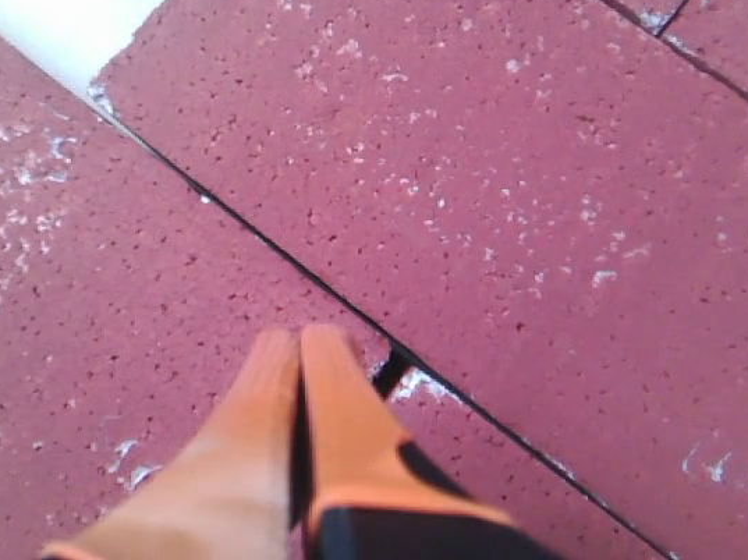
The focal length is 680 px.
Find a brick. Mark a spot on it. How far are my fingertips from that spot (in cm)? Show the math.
Where the fingertips would meet: pixel (305, 378), depth ≈ 12.0 cm
Brick: pixel (499, 166), depth ≈ 20.3 cm
Ahead = object depth − fingertip depth = 20.3 − 12.0 = 8.3 cm
Right of the fingertips ≈ 5.7 cm
Down from the fingertips ≈ -4.1 cm
Distance = √(ahead² + right² + down²) = √(8.3² + 5.7² + (-4.1)²) = 10.9 cm
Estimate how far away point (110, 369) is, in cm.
19.8
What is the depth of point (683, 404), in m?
0.19
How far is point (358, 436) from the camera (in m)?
0.08
